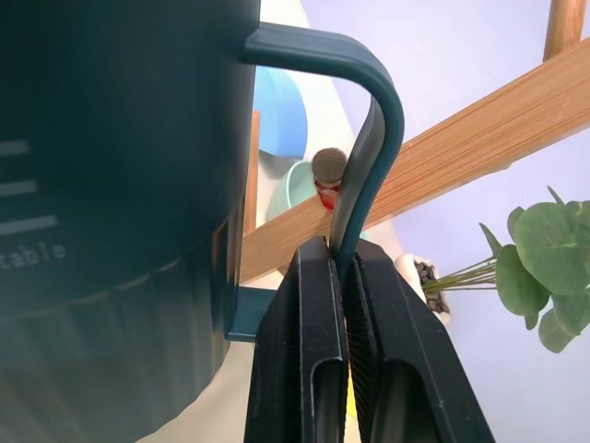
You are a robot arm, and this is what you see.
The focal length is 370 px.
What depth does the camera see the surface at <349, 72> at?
61 mm

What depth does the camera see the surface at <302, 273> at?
73 mm

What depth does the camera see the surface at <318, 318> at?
64 mm

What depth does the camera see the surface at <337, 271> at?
82 mm

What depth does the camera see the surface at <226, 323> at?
102 mm

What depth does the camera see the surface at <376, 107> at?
68 mm

